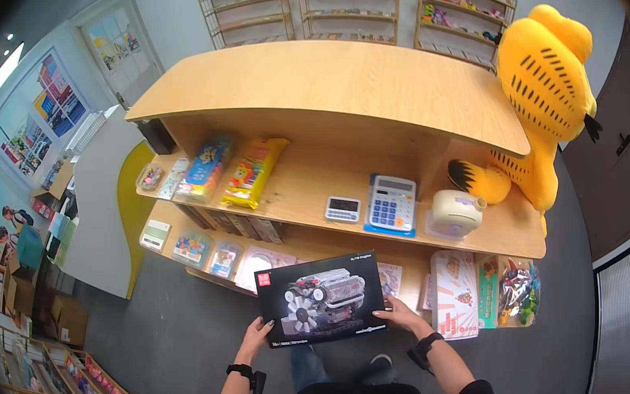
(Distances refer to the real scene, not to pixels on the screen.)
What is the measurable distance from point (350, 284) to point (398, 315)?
0.474 feet

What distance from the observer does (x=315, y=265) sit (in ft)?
1.913

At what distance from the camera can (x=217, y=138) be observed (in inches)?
32.69

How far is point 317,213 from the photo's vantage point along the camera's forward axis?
0.659 m

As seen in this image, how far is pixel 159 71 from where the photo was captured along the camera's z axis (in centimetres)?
230.3

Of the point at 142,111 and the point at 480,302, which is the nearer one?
the point at 142,111

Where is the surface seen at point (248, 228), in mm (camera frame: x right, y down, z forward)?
(-243, 113, 856)

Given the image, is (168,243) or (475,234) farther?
(168,243)

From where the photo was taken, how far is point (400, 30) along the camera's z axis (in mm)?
1861

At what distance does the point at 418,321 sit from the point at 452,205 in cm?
28.4

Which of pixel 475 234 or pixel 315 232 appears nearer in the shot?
pixel 475 234

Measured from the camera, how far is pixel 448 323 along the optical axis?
0.606 m

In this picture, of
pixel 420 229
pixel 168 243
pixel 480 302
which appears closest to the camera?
pixel 420 229

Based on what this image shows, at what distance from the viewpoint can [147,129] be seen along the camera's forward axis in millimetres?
748

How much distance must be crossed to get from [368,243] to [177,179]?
2.462 ft

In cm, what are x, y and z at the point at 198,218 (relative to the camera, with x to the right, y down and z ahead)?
(-49.3, 8.5, 93.2)

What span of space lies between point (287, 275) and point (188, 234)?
2.071ft

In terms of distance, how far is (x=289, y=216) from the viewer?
654 millimetres

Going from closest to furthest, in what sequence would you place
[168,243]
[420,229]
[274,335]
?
[274,335], [420,229], [168,243]

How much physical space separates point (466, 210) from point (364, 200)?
0.936 feet

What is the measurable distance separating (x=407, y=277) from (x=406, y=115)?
60.3 centimetres

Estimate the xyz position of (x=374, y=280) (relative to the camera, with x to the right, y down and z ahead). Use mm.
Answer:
(147, 206, 559)

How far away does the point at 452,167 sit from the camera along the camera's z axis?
622 millimetres
